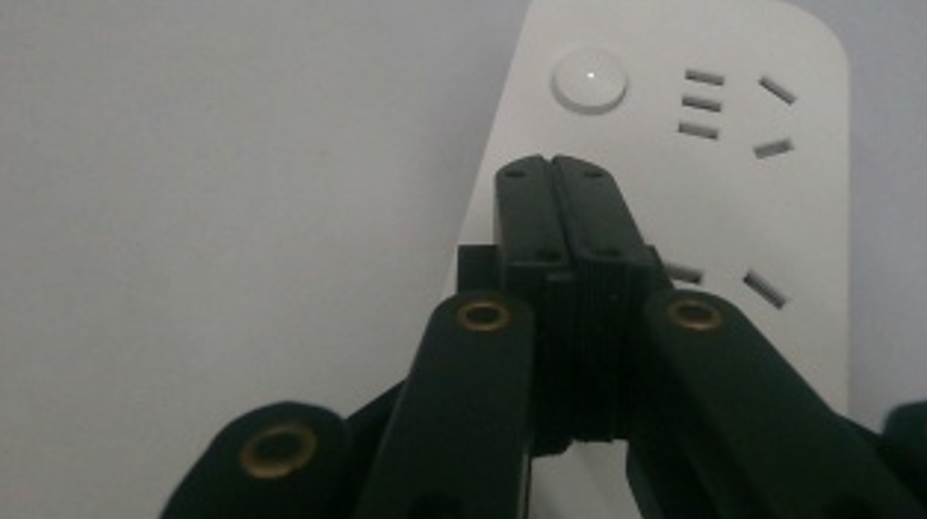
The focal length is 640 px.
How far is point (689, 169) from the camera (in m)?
0.118
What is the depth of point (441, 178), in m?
0.155
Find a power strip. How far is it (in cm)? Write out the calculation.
Pixel: (674, 84)
Edge pixels: (500, 112), (844, 217)
Apparent size = √((844 - 500)² + (217 - 112)²) = 360 px
True size ≈ 6.5 cm
Distance from the camera = focal length · true size / apparent size = 640 · 6.5 / 360 = 11.6 cm
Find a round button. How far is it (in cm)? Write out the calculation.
Pixel: (588, 75)
Edge pixels: (553, 81), (627, 81)
Apparent size = 627 - 553 = 74 px
True size ≈ 1.4 cm
Distance from the camera = focal length · true size / apparent size = 640 · 1.4 / 74 = 12.1 cm
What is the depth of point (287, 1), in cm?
18.1
